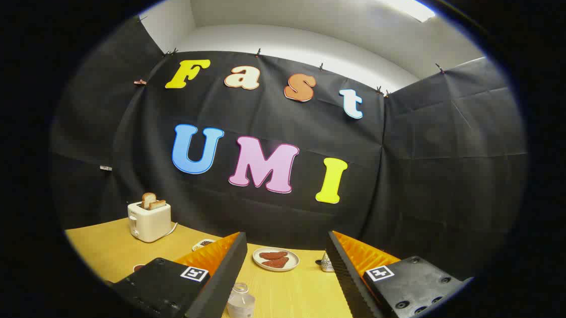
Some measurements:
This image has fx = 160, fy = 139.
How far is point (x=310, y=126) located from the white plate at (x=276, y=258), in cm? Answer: About 81.2 cm apart.
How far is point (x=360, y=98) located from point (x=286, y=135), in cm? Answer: About 67.8 cm apart.
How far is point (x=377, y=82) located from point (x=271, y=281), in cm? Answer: About 186.0 cm apart.
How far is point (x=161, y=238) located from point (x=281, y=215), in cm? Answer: About 63.7 cm apart.
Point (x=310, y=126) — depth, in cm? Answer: Roughly 94.3 cm from the viewpoint.
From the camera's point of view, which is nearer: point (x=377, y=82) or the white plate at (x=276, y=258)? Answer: Pretty sure it's the white plate at (x=276, y=258).
